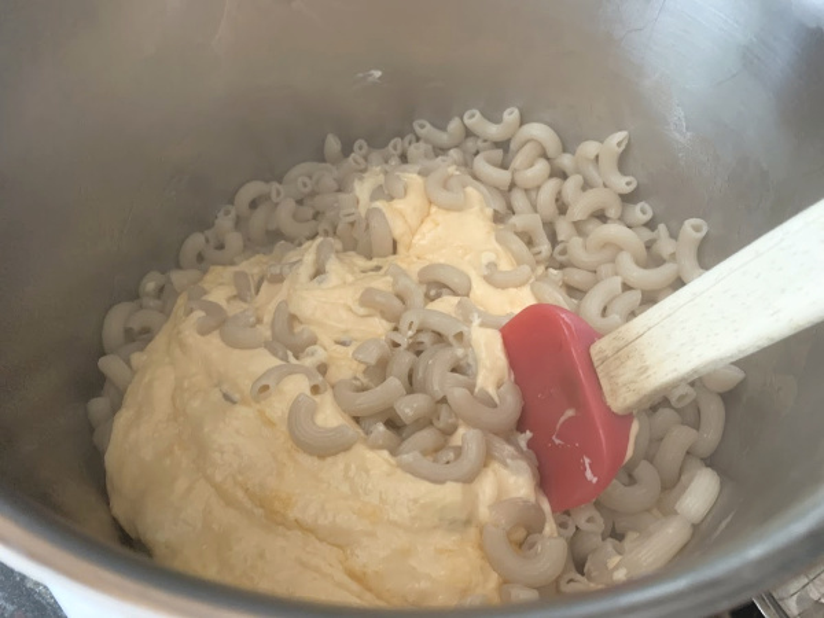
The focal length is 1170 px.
I want to know how far the spatula head is from the camera. [centimetres] Just the number. Answer: 42.9
